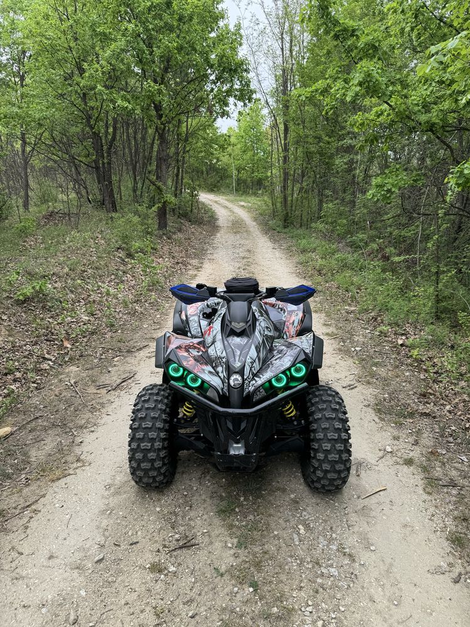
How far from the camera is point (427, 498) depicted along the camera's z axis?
3.27 metres

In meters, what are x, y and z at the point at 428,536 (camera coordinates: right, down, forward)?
(1.56, 1.79, 2.89)

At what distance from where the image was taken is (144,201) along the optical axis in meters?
16.3

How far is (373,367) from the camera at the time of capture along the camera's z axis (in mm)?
5664

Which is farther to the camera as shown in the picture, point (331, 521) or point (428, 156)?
point (428, 156)

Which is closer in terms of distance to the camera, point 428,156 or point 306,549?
point 306,549

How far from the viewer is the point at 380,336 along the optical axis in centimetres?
675

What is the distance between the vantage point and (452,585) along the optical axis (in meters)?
2.51

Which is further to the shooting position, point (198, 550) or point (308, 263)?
point (308, 263)

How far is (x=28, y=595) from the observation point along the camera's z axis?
249 centimetres

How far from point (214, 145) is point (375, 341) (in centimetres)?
1752

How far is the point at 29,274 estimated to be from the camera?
770 centimetres

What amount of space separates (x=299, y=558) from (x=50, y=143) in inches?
627

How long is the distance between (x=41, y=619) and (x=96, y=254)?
8790 millimetres

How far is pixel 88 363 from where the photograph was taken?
232 inches

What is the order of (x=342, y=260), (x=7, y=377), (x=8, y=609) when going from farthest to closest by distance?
(x=342, y=260)
(x=7, y=377)
(x=8, y=609)

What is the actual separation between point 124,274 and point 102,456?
654 centimetres

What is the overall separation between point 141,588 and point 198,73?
14.8 meters

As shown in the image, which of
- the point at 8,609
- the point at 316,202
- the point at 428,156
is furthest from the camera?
the point at 316,202

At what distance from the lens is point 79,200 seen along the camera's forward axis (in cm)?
1469

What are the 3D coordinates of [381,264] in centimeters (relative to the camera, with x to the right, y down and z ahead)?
(410, -136, 1005)

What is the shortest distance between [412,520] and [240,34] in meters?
16.1

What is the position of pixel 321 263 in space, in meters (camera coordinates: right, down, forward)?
(2.78, -1.61, 11.60)
